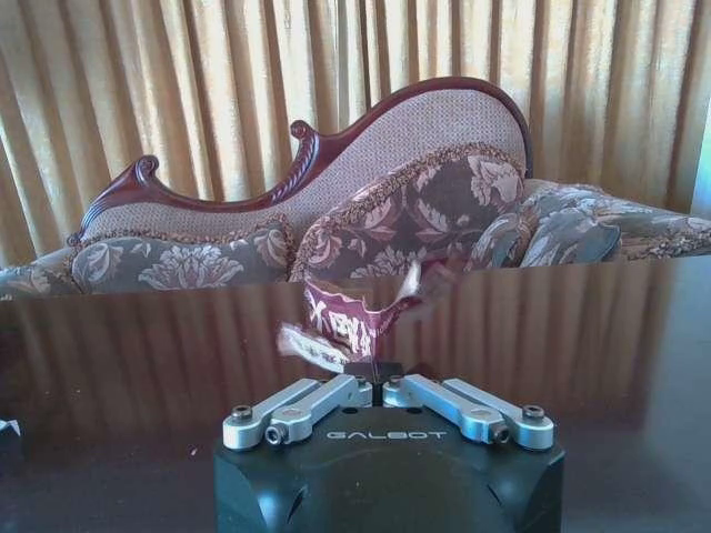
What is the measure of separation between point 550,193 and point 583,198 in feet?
0.42

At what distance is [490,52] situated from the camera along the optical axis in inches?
77.14

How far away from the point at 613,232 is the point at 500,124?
85.5 centimetres

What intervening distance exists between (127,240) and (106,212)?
27.0 centimetres

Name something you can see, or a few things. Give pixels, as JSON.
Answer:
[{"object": "wrapper", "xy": [342, 322]}]

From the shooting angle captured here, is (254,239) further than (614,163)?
No

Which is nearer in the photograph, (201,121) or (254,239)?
(254,239)

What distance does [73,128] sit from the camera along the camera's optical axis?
2017 millimetres

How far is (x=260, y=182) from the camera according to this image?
210.1 centimetres

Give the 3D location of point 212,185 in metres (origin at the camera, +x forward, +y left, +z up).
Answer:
(2.095, 0.667, 0.403)

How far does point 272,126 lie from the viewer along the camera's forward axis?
2012 mm

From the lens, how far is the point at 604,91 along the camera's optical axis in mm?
1986

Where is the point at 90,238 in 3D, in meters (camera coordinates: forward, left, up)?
(1.387, 0.836, 0.100)

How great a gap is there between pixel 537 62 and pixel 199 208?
1615 millimetres

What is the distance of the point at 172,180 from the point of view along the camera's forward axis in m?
2.07

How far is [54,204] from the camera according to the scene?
6.954ft

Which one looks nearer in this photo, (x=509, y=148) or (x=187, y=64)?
(x=509, y=148)

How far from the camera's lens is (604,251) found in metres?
0.72
